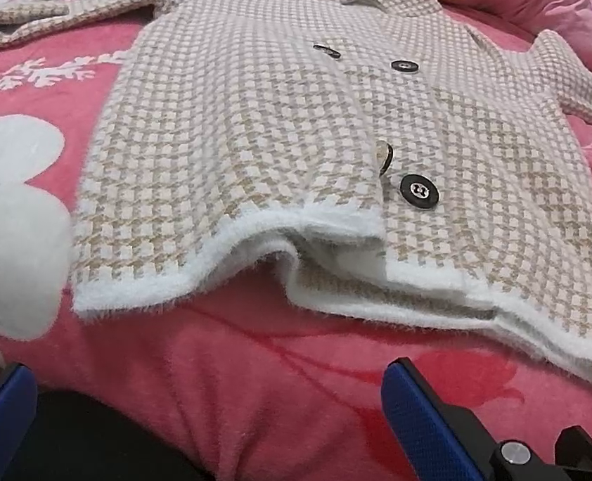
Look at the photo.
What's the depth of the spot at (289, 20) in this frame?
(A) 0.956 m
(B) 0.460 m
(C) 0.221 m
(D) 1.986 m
B
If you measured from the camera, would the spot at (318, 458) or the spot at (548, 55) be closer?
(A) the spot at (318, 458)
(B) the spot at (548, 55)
A
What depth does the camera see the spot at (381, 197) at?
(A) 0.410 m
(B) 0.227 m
B
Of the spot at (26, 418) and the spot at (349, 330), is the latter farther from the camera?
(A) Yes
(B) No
A
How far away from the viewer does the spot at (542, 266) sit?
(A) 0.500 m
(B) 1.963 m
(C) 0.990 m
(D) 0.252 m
D
